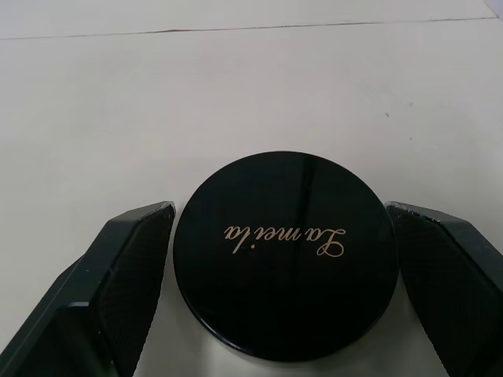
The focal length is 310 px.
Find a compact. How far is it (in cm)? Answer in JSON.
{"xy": [285, 257], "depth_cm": 7.9}
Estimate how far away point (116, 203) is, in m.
0.111
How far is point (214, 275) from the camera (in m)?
0.077
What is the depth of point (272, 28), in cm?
16.7
